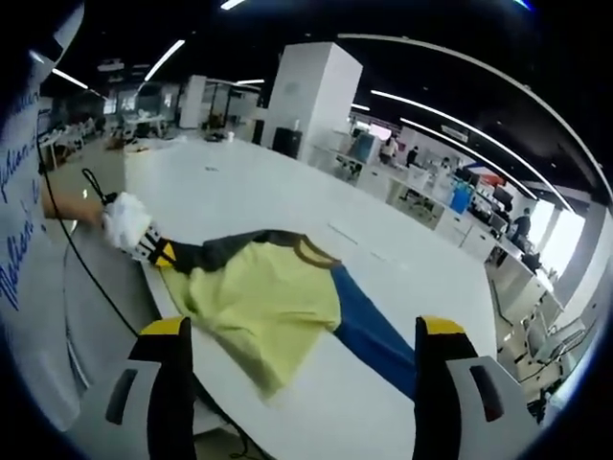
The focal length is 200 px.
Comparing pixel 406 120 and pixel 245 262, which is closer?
pixel 245 262

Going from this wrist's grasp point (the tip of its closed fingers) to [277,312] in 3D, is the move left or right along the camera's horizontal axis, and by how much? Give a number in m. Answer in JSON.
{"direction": "left", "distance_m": 0.056}

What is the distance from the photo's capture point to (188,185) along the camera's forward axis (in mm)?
700

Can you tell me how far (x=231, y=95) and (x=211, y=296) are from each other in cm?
718.8

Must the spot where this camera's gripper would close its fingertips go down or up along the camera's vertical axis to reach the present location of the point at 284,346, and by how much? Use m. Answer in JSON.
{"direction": "down", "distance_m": 0.132}

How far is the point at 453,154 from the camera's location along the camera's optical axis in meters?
4.589

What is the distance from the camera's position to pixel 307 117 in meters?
2.692

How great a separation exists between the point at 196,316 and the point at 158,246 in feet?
0.489

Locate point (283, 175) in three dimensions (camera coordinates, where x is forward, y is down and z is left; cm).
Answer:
(104.8, -29.4, 10.2)

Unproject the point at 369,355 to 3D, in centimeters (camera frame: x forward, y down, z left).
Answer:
(30.3, 22.4, -12.1)

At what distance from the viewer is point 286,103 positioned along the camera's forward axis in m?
2.839

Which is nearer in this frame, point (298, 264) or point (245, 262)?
point (245, 262)

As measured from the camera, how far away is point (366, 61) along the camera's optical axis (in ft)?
9.102

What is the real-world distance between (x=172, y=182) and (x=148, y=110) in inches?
245.47

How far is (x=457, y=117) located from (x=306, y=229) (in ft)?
17.071

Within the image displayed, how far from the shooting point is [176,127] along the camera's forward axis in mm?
4980

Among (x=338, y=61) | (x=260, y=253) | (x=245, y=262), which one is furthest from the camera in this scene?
(x=338, y=61)

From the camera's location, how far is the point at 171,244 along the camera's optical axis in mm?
349

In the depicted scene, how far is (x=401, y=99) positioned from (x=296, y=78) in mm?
3019

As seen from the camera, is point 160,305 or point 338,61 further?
point 338,61

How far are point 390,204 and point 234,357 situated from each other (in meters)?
2.979

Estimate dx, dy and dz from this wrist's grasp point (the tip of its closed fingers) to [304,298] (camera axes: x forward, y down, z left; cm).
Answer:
(26.4, 8.0, 0.8)

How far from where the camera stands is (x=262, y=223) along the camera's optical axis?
59.9 centimetres

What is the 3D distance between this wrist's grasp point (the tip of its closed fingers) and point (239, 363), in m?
0.213

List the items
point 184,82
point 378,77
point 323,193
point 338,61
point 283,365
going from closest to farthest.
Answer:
point 283,365
point 323,193
point 338,61
point 378,77
point 184,82

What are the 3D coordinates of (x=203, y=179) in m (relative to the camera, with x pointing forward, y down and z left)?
(0.779, -0.221, 0.423)

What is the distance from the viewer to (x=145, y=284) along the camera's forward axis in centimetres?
30.5
